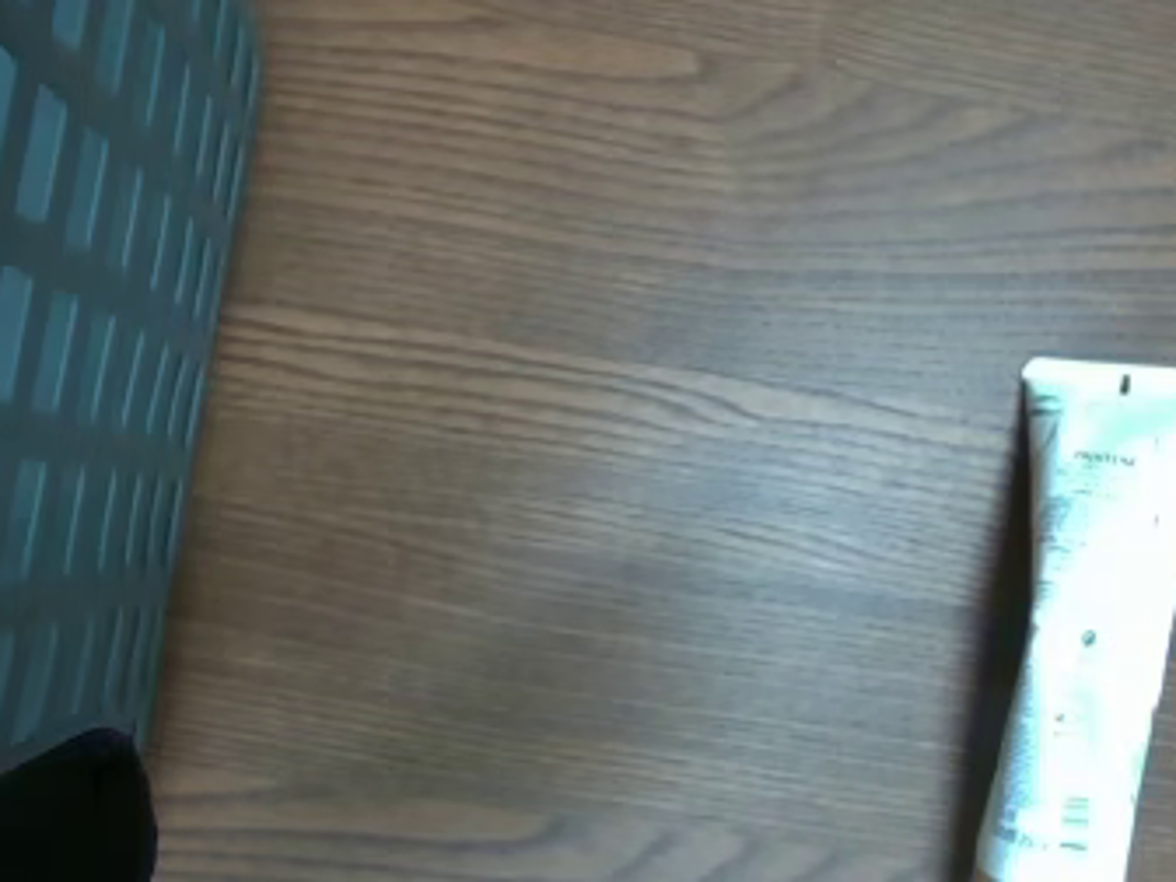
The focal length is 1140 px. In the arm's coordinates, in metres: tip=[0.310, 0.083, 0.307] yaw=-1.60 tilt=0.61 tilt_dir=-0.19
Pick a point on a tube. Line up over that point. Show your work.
Tube: pixel (1125, 421)
Going straight down, the gripper lands at: (625, 613)
Error right in the image ≈ 0.173 m
Error up in the image ≈ 0.068 m
Image right, in the arm's axes = (cos(yaw), sin(yaw)) = (cos(-1.60), sin(-1.60)) = (-0.029, -1.000)
Image up, in the arm's axes = (-sin(yaw), cos(yaw)) = (1.000, -0.029)
Move = error right * image right + error up * image up = 0.173 * (-0.029, -1.000) + 0.068 * (1.000, -0.029) = (0.063, -0.175) m
Target = tip + move = (0.310, 0.083) + (0.063, -0.175) = (0.373, -0.092) m
Distance to move = sqrt(0.063^2 + (-0.175)^2) = 0.186 m
Lined up before moving (within 0.02 m)? 0.186 >= 0.02, so no
